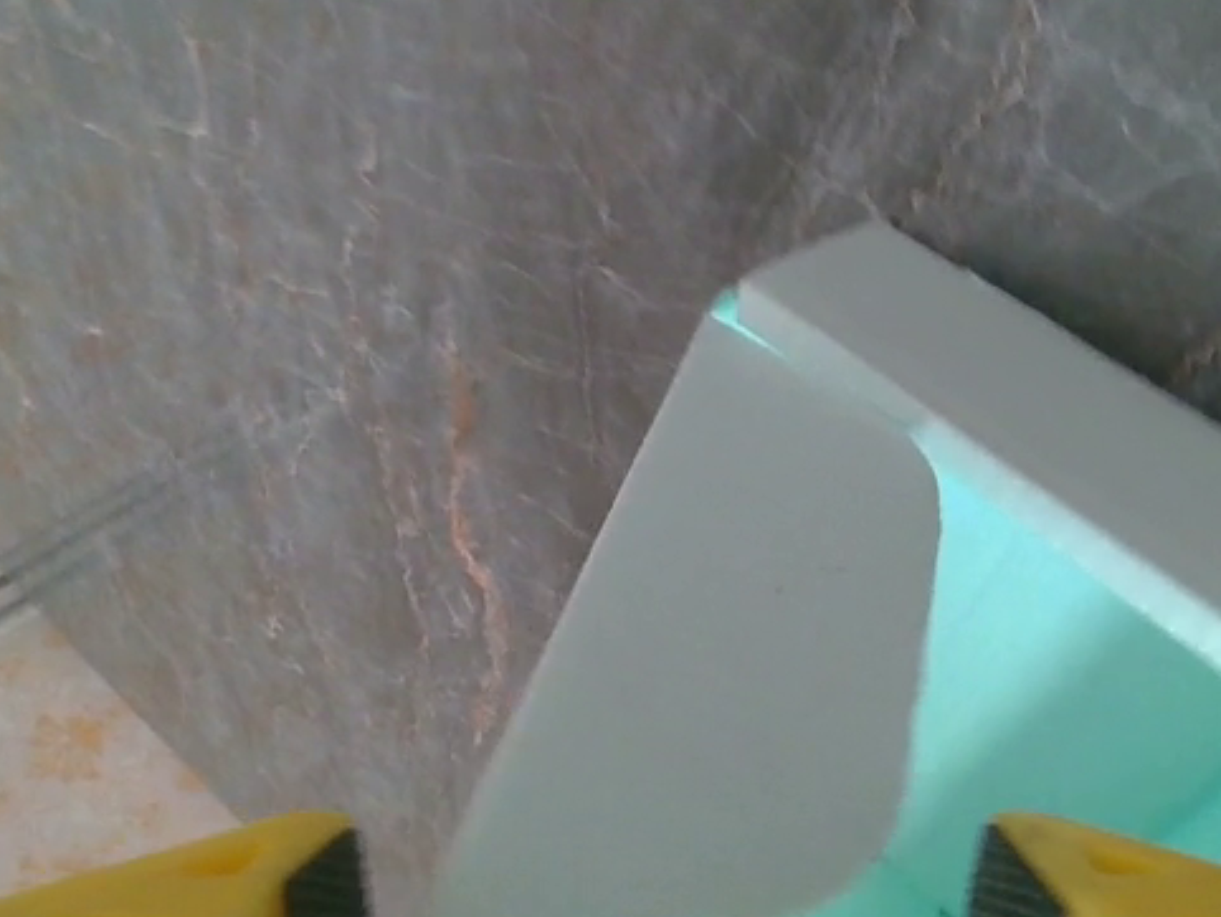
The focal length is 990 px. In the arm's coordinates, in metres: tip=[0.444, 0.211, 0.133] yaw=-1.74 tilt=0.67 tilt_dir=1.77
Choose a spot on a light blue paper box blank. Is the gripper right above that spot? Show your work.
Light blue paper box blank: at (898, 601)
Going straight down, the gripper lands at: (866, 603)
Error right in the image ≈ 0.002 m
Error up in the image ≈ -0.002 m
Image right, in the arm's axes = (cos(yaw), sin(yaw)) = (cos(-1.74), sin(-1.74)) = (-0.168, -0.986)
Image up, in the arm's axes = (-sin(yaw), cos(yaw)) = (0.986, -0.168)
Move = error right × image right + error up × image up = 0.002 × (-0.168, -0.986) + (-0.002) × (0.986, -0.168) = (-0.002, -0.002) m
New position = tip + move = (0.444, 0.211) + (-0.002, -0.002) = (0.442, 0.209) m
Length of the move = √((-0.002)² + (-0.002)²) = 0.003 m
Lined up (within 0.02 m)? 0.003 < 0.02, so yes
